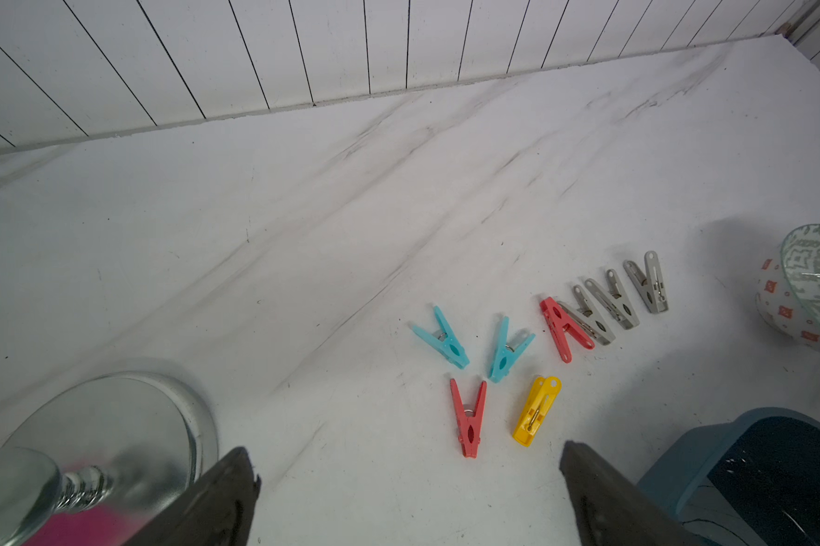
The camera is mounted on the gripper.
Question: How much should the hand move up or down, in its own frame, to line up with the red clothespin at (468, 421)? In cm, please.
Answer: Shift 11.7cm down.

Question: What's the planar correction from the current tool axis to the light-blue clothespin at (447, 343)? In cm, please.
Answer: The gripper should go 4.0cm right and 8.0cm down.

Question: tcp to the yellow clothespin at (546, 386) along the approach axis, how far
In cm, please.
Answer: About 12.2cm along the axis.

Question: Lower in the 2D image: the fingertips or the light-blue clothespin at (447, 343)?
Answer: The fingertips are lower in the 2D image.

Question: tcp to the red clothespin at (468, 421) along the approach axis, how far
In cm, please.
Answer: About 11.1cm along the axis.

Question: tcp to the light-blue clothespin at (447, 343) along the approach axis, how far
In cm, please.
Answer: About 15.4cm along the axis.

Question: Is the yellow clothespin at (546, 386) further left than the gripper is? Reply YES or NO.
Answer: NO

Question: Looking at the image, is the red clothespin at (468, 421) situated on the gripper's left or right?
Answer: Hmm, right.

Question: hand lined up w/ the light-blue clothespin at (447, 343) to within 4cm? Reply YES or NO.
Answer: NO

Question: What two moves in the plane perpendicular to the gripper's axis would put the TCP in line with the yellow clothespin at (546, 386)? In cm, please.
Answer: Move 11.4cm right and 9.3cm down.

